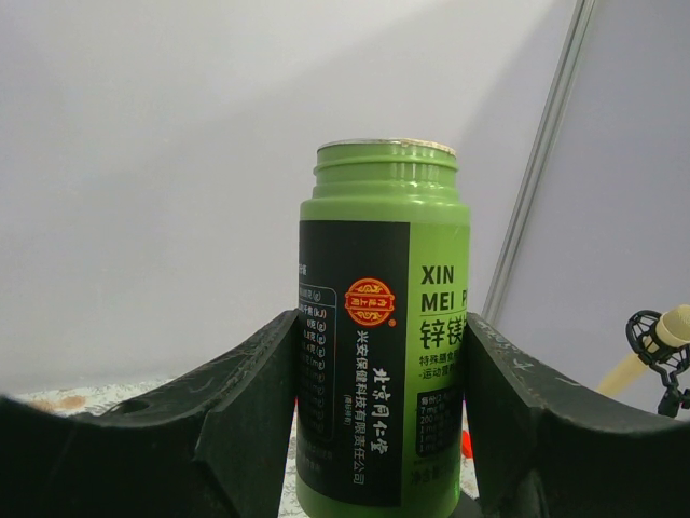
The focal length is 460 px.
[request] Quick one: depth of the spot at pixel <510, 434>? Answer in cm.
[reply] Roughly 8.6 centimetres.
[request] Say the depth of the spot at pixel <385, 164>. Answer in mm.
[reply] It's roughly 115 millimetres from the lens.
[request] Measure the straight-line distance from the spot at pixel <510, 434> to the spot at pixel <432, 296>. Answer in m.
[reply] roughly 0.039 metres
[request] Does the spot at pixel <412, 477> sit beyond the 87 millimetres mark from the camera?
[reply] yes
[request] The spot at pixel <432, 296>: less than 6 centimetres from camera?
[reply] no
